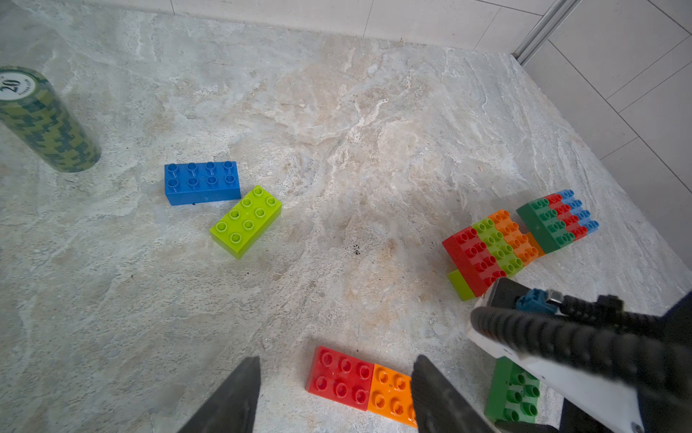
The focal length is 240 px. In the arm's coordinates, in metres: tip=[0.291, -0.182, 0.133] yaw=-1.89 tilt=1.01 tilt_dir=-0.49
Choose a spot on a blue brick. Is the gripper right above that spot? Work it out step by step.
Blue brick: at (203, 182)
Going straight down, the gripper lands at: (298, 369)
Error right in the picture ≈ -0.102 m
Error up in the picture ≈ 0.142 m
Picture right, in the arm's axes = (cos(yaw), sin(yaw)) = (cos(-1.89), sin(-1.89)) = (-0.314, -0.949)
Picture up, in the arm's axes = (-sin(yaw), cos(yaw)) = (0.949, -0.314)
Move = error right * picture right + error up * picture up = -0.102 * (-0.314, -0.949) + 0.142 * (0.949, -0.314) = (0.167, 0.052) m
Target = tip + move = (0.291, -0.182) + (0.167, 0.052) = (0.458, -0.130) m
Distance to move = sqrt(0.167^2 + 0.052^2) = 0.175 m
Lined up (within 0.02 m)? 0.175 >= 0.02, so no
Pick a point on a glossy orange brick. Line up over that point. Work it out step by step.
Glossy orange brick: at (390, 403)
Going straight down, the gripper lands at: (298, 369)
Error right in the picture ≈ 0.073 m
Error up in the picture ≈ -0.022 m
Picture right, in the arm's axes = (cos(yaw), sin(yaw)) = (cos(-1.89), sin(-1.89)) = (-0.314, -0.949)
Picture up, in the arm's axes = (-sin(yaw), cos(yaw)) = (0.949, -0.314)
Move = error right * picture right + error up * picture up = 0.073 * (-0.314, -0.949) + (-0.022) * (0.949, -0.314) = (-0.044, -0.062) m
Target = tip + move = (0.291, -0.182) + (-0.044, -0.062) = (0.247, -0.244) m
Distance to move = sqrt((-0.044)^2 + (-0.062)^2) = 0.076 m
Already lined up (within 0.02 m)? 0.076 >= 0.02, so no
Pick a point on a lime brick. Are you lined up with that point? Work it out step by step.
Lime brick: at (243, 224)
Going straight down, the gripper lands at: (298, 369)
Error right in the picture ≈ -0.059 m
Error up in the picture ≈ 0.104 m
Picture right, in the arm's axes = (cos(yaw), sin(yaw)) = (cos(-1.89), sin(-1.89)) = (-0.314, -0.949)
Picture up, in the arm's axes = (-sin(yaw), cos(yaw)) = (0.949, -0.314)
Move = error right * picture right + error up * picture up = -0.059 * (-0.314, -0.949) + 0.104 * (0.949, -0.314) = (0.117, 0.023) m
Target = tip + move = (0.291, -0.182) + (0.117, 0.023) = (0.408, -0.159) m
Distance to move = sqrt(0.117^2 + 0.023^2) = 0.119 m
Lined up (within 0.02 m)? 0.119 >= 0.02, so no
